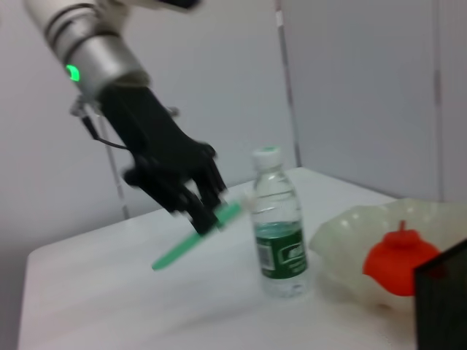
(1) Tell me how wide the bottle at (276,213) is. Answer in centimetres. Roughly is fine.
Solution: 6 centimetres
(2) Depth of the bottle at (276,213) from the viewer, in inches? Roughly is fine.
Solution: 20 inches
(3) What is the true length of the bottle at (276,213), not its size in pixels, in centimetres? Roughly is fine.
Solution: 18 centimetres
